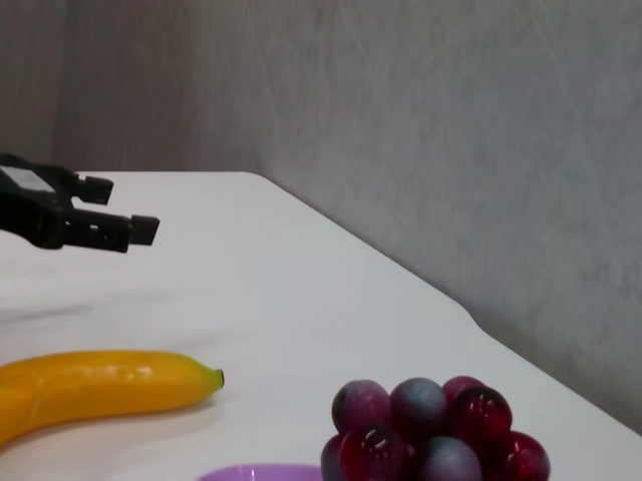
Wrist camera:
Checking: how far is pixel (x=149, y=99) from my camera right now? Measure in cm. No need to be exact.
111 centimeters.
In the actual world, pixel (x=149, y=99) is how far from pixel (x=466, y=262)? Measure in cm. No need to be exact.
It comes to 71 centimeters.
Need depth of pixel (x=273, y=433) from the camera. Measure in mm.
I'd estimate 406 millimeters.
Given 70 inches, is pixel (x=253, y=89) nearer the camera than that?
yes
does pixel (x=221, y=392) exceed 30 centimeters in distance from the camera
yes
